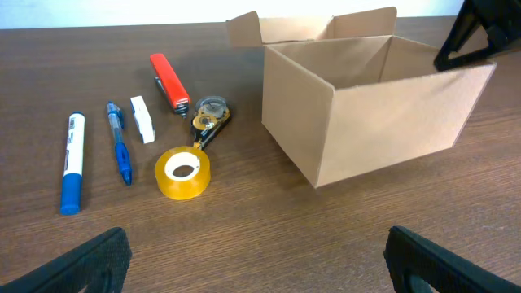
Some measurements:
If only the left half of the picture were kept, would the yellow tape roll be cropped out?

no

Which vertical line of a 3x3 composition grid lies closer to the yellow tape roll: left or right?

left

